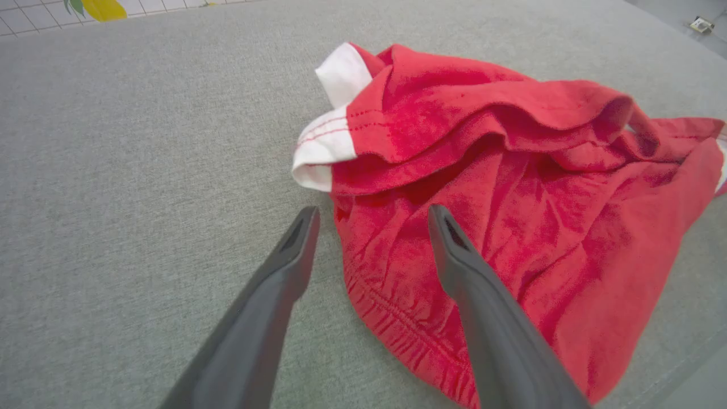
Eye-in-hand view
Point x=169, y=126 farther than point x=564, y=200 by? Reply in plain English.
Answer: 28 millimeters, approximately.
What's the camera depth reading for point x=391, y=224? Reply in plain English.
Answer: It's 127 millimeters away.
Please identify which of point x=557, y=115 and point x=483, y=332 is nearest the camera. Reply in plain English.
Answer: That would be point x=483, y=332.
From this vantage point, how far off is point x=636, y=308? Reply in plain English.
Answer: I'd say 127 millimeters.
Point x=317, y=313 — depth? Reply in plain English.
Answer: Maybe 131 millimeters.
Work out how far point x=391, y=224 is from point x=317, y=313. Reply in plain English.
Answer: roughly 55 millimeters
